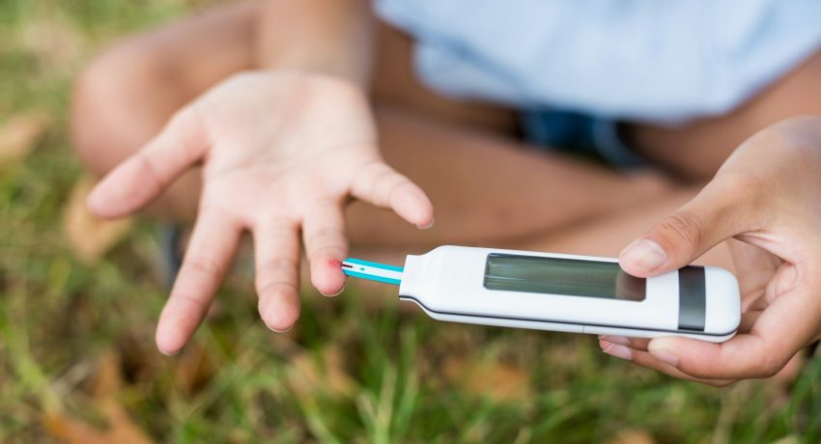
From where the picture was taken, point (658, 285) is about 46.2 cm away.
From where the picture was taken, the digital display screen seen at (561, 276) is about 46.6 cm away.
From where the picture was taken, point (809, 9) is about 61.0 cm away.
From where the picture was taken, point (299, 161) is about 56.3 cm away.
